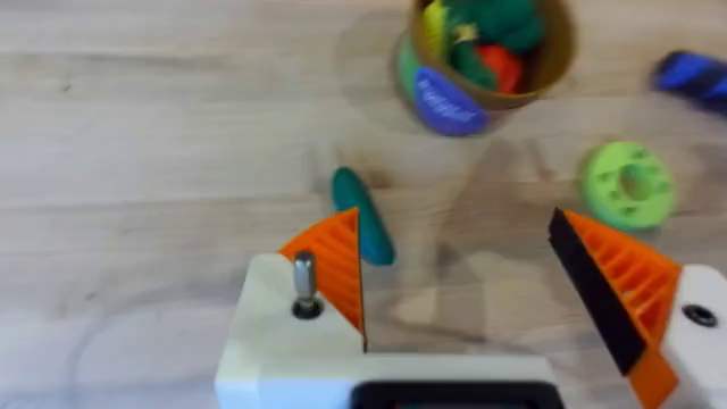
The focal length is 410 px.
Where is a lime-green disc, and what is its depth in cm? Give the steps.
Location: (627, 188)
Opposite edges: (594, 154), (661, 221)
Apparent size = sqrt((661 - 594)^2 + (221 - 154)^2) = 95 px
Real size: about 9.0 cm
Distance from the camera = focal length * real size / apparent size = 410 * 9.0 / 95 = 38.8 cm
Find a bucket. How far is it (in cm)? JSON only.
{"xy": [456, 107], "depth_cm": 34.0}
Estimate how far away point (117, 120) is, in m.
0.353
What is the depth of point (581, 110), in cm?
43.7
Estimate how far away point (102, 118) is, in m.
0.351
